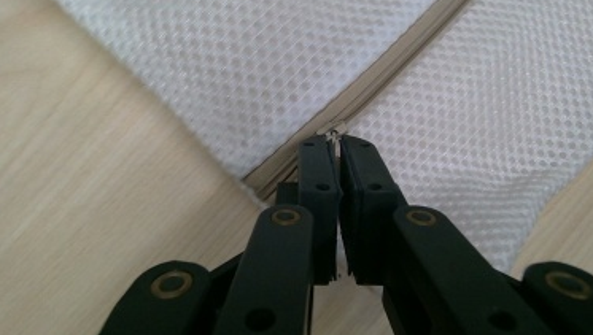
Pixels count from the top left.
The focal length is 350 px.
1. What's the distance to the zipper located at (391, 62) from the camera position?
about 12.0 centimetres
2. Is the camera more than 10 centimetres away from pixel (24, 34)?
yep
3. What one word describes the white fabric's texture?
Mesh
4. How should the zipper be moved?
Grip the pull firmly and slide it along the track while holding the fabric steady.
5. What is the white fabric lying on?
A light wood-grain surface
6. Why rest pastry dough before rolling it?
Resting relaxes the gluten, so the dough rolls out more easily and shrinks less.
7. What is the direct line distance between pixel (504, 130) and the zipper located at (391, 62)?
about 4.7 centimetres
